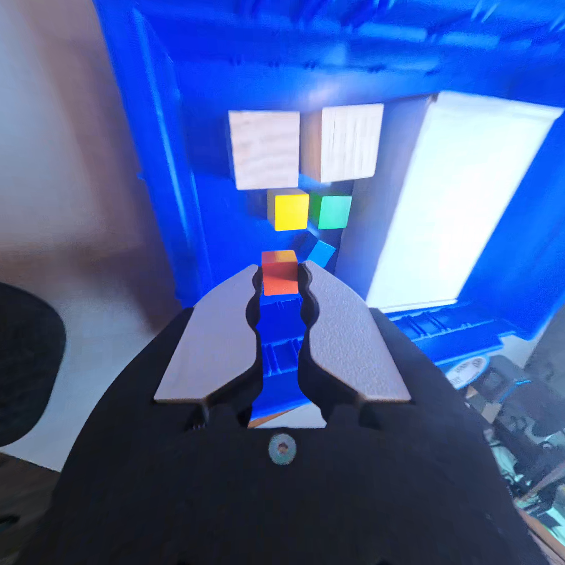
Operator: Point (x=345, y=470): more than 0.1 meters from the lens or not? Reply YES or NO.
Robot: NO
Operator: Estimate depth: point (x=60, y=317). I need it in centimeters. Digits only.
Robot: 19.3
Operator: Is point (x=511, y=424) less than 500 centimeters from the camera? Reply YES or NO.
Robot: YES
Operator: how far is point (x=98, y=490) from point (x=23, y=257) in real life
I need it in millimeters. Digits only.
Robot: 195
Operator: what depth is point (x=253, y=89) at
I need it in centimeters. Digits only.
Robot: 15.0
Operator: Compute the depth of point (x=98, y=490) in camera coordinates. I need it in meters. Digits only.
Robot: 0.047
